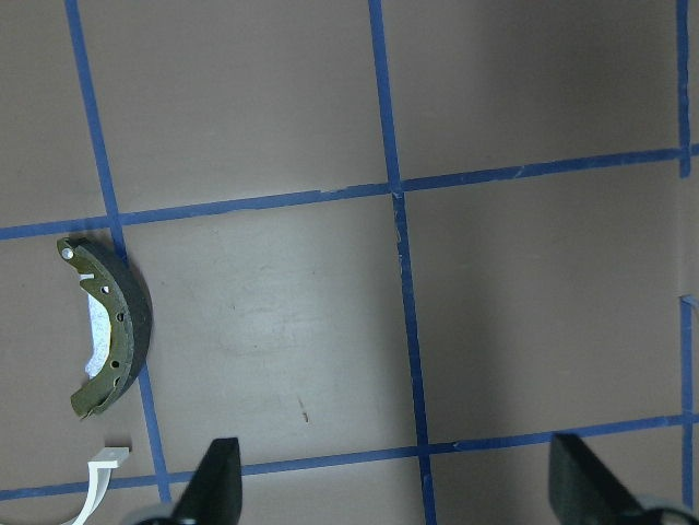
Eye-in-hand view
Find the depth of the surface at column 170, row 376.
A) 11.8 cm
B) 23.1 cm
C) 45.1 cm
C

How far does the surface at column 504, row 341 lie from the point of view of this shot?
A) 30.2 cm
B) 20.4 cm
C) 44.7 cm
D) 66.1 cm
C

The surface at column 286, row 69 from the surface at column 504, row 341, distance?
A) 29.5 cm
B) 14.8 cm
A

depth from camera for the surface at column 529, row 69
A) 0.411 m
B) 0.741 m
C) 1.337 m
A

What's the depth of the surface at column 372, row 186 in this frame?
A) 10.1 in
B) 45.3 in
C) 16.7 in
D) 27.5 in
C

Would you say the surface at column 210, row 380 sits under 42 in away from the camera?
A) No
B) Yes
B

